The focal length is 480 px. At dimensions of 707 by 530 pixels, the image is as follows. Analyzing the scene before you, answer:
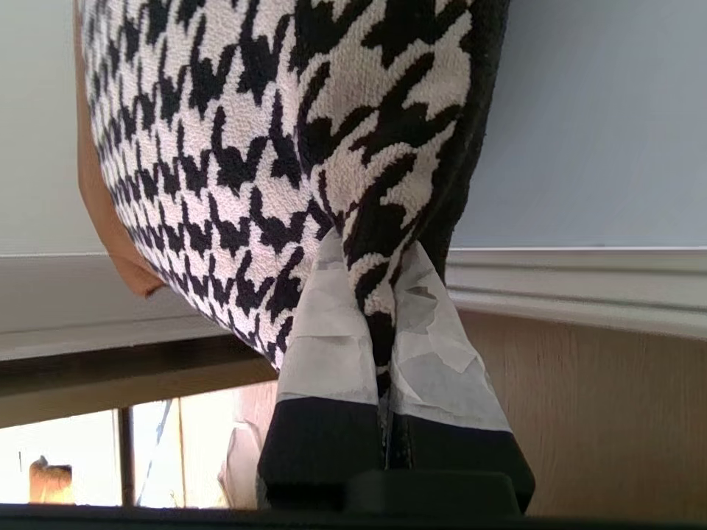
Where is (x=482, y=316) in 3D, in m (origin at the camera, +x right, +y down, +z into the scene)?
(0.219, 0.089, 0.821)

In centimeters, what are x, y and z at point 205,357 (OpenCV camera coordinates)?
(-26.4, 16.4, 82.0)

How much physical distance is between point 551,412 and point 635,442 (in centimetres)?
11.6

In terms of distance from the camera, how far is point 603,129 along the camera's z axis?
58.3 centimetres

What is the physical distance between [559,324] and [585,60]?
14.19 inches

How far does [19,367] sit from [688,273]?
2.925 feet

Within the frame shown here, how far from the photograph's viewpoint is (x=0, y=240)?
1.667ft

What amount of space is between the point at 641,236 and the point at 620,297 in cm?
7.6

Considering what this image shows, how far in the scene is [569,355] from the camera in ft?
2.304

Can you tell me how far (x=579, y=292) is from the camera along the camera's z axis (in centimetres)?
61.9

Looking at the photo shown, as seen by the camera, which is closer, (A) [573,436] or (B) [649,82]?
(B) [649,82]

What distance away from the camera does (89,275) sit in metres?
0.575

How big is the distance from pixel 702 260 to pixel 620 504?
1.174ft

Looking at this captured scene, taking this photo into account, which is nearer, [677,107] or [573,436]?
[677,107]

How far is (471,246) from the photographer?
0.747m

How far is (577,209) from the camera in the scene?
0.613 m

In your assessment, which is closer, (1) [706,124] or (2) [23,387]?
(1) [706,124]

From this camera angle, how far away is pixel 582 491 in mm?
691

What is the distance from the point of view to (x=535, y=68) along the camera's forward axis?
0.650 m

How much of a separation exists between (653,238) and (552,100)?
0.219m

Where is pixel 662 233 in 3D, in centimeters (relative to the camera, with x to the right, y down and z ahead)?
(34.2, -3.5, 54.0)
